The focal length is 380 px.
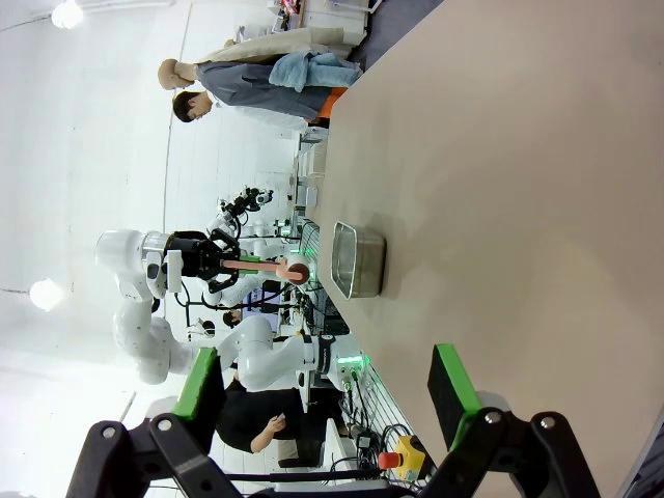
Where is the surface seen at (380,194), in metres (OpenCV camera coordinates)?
(0.085, -0.111, 0.680)

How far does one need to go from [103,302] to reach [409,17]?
4969mm

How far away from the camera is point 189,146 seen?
14.695 ft

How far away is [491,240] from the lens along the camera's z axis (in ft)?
1.14

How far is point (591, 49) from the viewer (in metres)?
0.21

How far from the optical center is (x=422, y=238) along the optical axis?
502 mm

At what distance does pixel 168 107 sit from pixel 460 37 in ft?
15.82

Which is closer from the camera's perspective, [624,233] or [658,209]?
[658,209]

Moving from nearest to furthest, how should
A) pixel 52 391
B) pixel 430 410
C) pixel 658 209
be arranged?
1. pixel 658 209
2. pixel 430 410
3. pixel 52 391

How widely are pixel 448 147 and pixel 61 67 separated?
5.63 meters

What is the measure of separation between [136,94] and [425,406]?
511.2 centimetres

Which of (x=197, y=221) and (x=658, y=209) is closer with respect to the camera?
(x=658, y=209)

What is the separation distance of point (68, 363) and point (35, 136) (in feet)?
10.01

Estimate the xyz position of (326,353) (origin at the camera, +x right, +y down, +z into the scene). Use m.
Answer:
(-0.023, 0.301, 1.132)

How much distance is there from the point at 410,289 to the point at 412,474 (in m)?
0.43

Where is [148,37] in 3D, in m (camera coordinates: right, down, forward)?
(-2.495, -2.933, 4.040)

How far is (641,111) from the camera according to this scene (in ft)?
0.56

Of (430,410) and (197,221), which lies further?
(197,221)

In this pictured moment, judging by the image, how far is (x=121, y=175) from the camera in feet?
14.00

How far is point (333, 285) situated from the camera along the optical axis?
3.349ft

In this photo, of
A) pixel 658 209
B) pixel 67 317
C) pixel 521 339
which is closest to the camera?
pixel 658 209

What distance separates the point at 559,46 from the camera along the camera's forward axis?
0.24 m

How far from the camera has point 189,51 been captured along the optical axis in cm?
425.2
